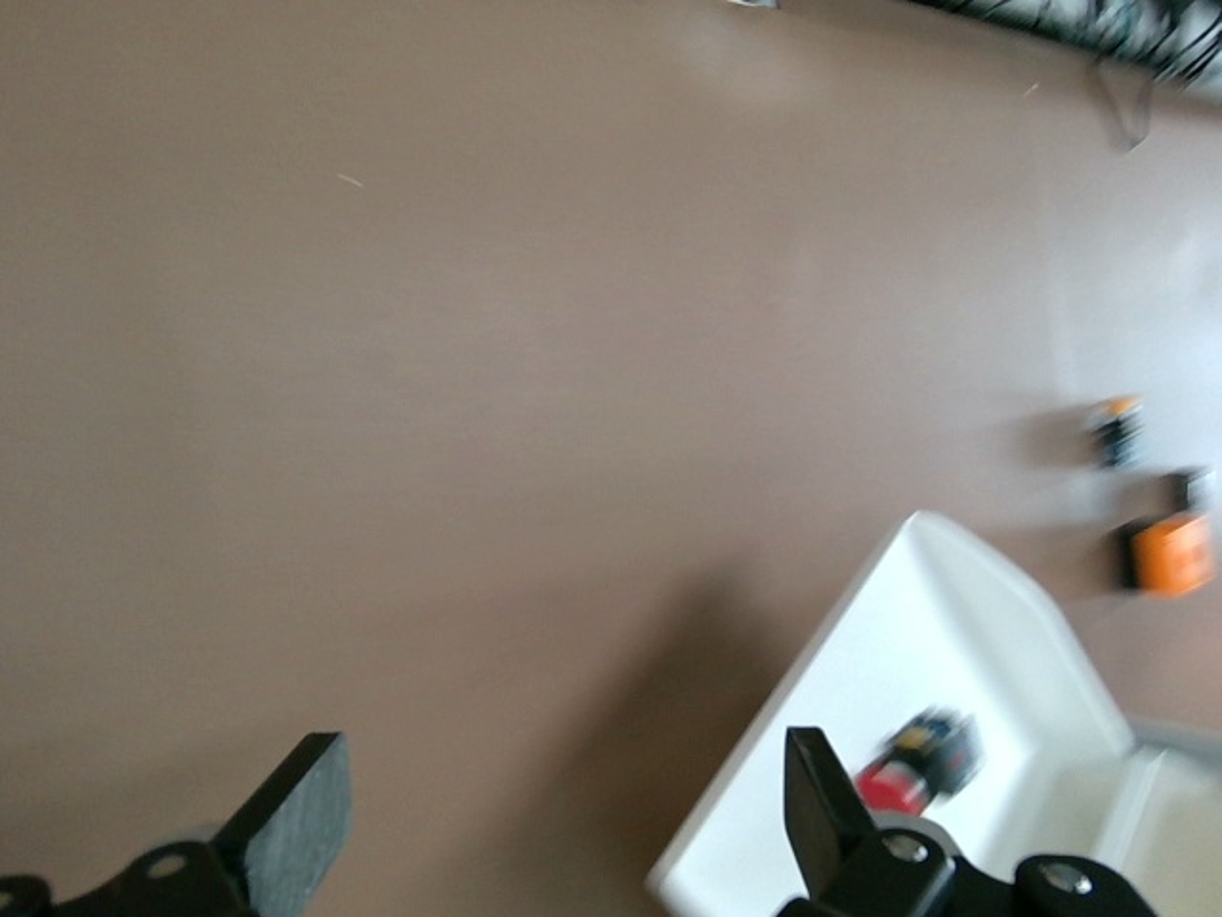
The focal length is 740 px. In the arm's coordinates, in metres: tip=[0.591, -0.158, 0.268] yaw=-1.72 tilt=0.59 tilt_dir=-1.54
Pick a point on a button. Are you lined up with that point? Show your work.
Button: at (913, 761)
Going straight down, the gripper lands at: (318, 595)
Error right in the picture ~ 0.282 m
Error up in the picture ~ -0.104 m
Picture right, in the arm's axes = (cos(yaw), sin(yaw)) = (cos(-1.72), sin(-1.72)) = (-0.149, -0.989)
Picture up, in the arm's axes = (-sin(yaw), cos(yaw)) = (0.989, -0.149)
Move = error right * picture right + error up * picture up = 0.282 * (-0.149, -0.989) + (-0.104) * (0.989, -0.149) = (-0.145, -0.263) m
New position = tip + move = (0.591, -0.158) + (-0.145, -0.263) = (0.446, -0.421) m
Distance to move = sqrt((-0.145)**2 + (-0.263)**2) = 0.300 m
Lined up (within 0.02 m)? 0.300 >= 0.02, so no
